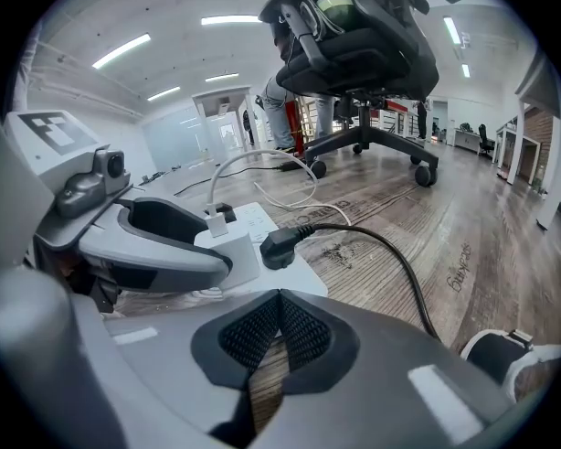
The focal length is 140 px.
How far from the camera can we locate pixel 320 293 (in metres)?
0.12

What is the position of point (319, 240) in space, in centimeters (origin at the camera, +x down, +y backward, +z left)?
(2.4, -20.4, -5.9)

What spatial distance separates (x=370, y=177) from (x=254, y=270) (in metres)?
0.47

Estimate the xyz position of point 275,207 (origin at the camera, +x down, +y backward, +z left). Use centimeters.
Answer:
(-4.1, -32.0, 1.2)

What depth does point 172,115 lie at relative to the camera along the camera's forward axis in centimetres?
328.1

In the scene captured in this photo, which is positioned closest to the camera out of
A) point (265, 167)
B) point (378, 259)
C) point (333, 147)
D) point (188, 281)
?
point (188, 281)

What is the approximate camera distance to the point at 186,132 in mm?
3845

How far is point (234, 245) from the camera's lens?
0.10 meters

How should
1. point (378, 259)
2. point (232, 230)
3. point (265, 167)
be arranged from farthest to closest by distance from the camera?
1. point (265, 167)
2. point (378, 259)
3. point (232, 230)

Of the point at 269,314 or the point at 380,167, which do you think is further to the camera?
the point at 380,167

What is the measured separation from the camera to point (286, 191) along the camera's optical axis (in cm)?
39.2

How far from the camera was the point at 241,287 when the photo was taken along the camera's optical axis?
0.12 meters

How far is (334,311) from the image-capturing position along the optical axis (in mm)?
71

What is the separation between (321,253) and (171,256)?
0.17m

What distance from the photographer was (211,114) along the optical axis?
141.1 centimetres

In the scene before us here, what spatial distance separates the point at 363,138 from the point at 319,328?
65.5 centimetres

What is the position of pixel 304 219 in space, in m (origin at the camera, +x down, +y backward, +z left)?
(-0.010, -0.258, -0.046)

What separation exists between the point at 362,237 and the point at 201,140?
6.02 metres

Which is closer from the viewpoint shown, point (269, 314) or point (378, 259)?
point (269, 314)

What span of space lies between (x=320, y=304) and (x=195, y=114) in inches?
247.46

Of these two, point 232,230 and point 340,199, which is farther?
point 340,199

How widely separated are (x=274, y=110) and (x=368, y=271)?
96.5 cm

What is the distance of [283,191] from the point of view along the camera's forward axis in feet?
1.30
